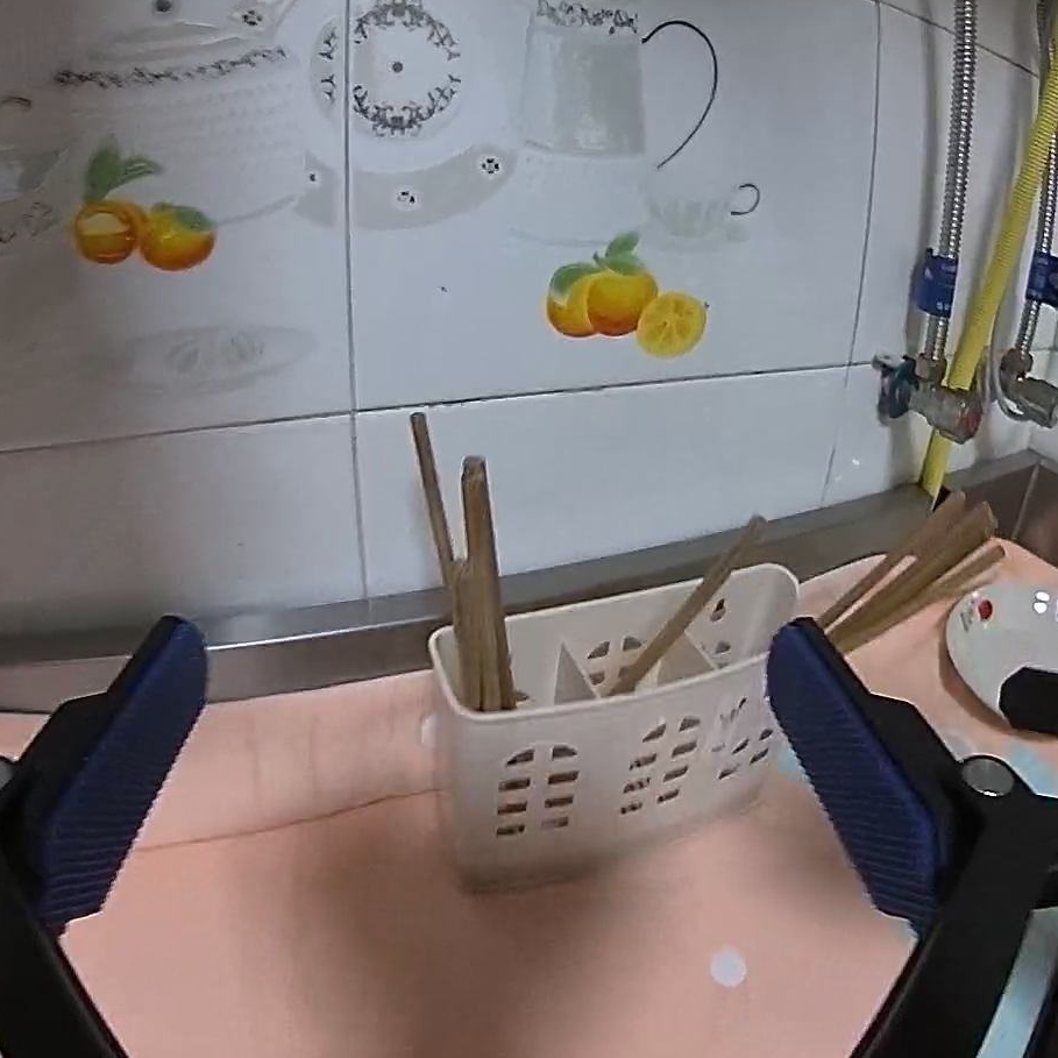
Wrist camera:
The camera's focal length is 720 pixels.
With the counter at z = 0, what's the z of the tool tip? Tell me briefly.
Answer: To bring its tips level with the counter, the hand must descend 26.6 cm.
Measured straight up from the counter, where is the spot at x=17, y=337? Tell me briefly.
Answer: Measured up from the counter, the spot at x=17, y=337 is at 27.4 cm.
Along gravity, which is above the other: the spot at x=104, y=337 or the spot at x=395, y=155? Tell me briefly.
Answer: The one that's higher is the spot at x=395, y=155.
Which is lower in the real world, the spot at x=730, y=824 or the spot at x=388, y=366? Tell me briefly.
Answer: The one that's lower is the spot at x=730, y=824.
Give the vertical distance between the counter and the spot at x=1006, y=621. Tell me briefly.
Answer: The spot at x=1006, y=621 is 2.0 cm above the counter.
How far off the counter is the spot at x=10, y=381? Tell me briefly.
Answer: Relative to the counter, the height of the spot at x=10, y=381 is 25.4 cm.
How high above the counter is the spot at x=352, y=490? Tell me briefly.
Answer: The spot at x=352, y=490 is 17.8 cm above the counter.
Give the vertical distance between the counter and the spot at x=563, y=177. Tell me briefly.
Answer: The spot at x=563, y=177 is 33.3 cm above the counter.
